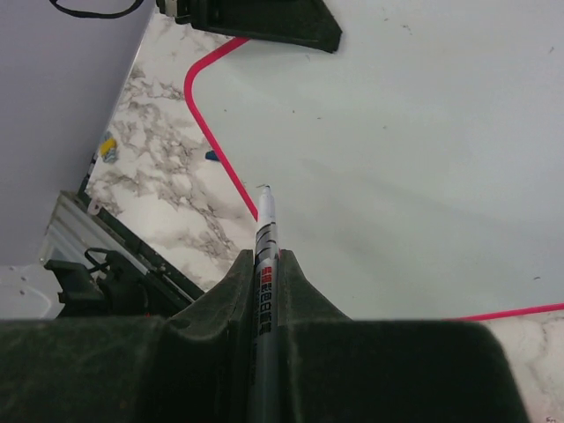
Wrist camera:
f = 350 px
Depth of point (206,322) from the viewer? 8 centimetres
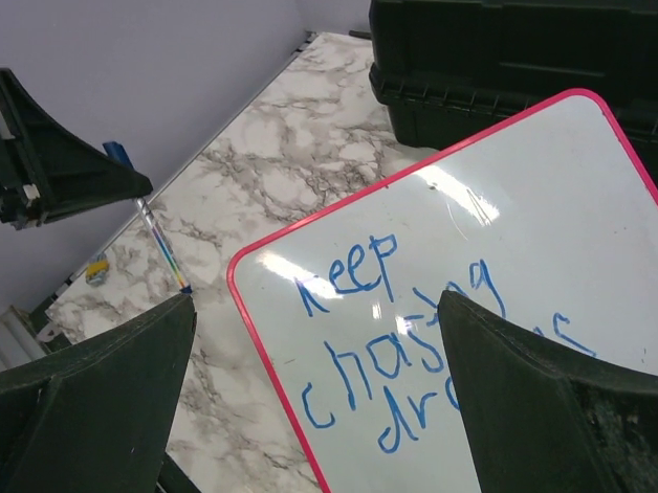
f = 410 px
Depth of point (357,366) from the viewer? 33 centimetres
